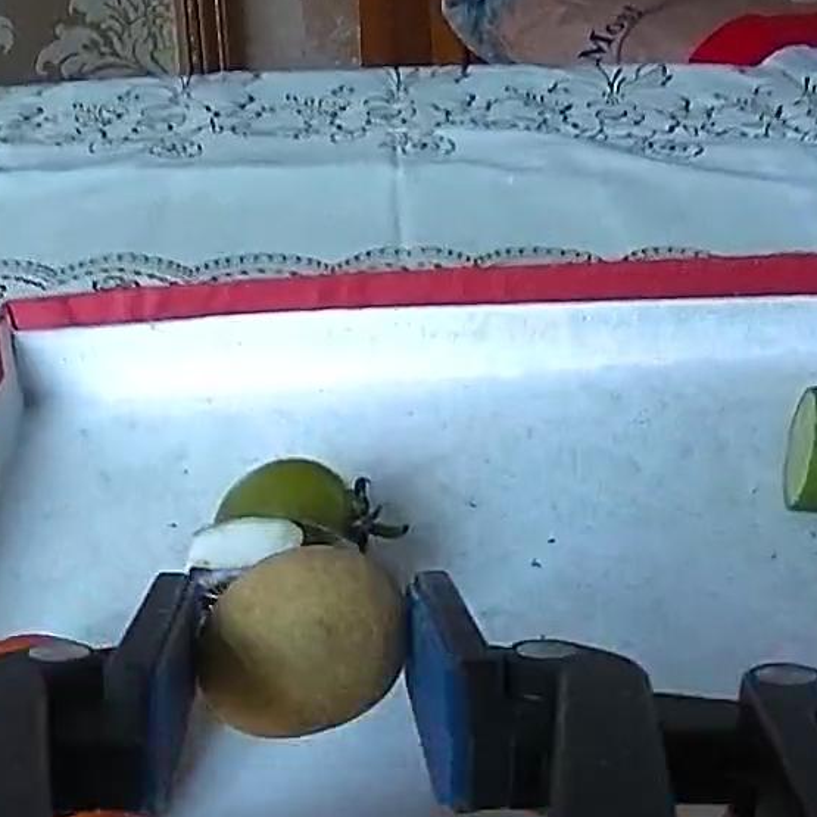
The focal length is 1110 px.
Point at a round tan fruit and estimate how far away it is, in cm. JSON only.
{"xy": [299, 648], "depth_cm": 14.0}
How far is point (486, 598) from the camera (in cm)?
25.4
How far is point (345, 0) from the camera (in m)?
1.301
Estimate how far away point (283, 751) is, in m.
0.218
